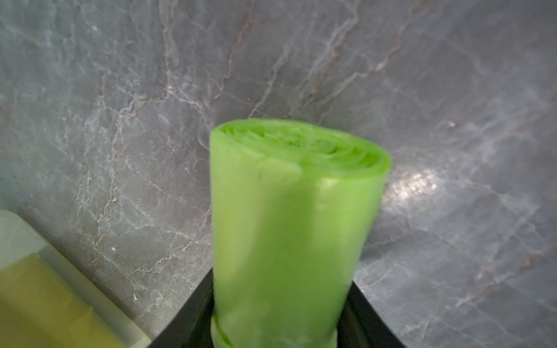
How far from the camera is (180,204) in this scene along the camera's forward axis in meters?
0.113

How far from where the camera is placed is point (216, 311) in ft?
0.251

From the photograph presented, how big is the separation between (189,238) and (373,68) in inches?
4.96

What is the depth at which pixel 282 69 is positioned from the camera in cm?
7.6

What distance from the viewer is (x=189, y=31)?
80 millimetres

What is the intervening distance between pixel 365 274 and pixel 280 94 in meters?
0.091

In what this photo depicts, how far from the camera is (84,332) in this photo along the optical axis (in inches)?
6.03

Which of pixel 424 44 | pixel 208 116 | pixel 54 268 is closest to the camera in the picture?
pixel 424 44

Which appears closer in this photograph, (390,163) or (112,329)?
(390,163)

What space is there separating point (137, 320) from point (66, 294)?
58 millimetres

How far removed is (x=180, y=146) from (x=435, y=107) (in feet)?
0.358

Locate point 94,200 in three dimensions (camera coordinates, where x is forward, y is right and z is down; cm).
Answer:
(13.2, -12.2, 2.1)

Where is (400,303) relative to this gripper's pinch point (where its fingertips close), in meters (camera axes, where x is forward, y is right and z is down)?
(0.004, 0.064, 0.014)

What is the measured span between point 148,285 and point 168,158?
111mm

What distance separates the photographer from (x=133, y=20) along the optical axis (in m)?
0.084

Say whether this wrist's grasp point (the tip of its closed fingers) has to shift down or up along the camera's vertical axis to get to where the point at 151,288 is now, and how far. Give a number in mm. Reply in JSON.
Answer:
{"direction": "down", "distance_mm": 37}

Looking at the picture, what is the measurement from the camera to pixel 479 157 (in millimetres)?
70

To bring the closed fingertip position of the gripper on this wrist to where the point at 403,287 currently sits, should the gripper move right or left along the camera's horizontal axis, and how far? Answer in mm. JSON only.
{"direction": "right", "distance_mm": 63}

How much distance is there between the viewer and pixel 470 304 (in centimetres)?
9.0

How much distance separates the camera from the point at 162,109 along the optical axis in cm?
9.5

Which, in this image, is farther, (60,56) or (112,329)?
(112,329)

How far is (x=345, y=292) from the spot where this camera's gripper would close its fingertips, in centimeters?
3.5

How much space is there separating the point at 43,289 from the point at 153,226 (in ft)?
0.375

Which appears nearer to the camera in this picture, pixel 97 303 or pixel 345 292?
pixel 345 292

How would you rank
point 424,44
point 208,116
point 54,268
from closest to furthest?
point 424,44 < point 208,116 < point 54,268

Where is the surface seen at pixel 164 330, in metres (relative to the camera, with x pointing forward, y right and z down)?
(0.068, -0.038, 0.053)

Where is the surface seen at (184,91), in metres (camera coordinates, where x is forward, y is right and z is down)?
(0.089, -0.041, -0.033)
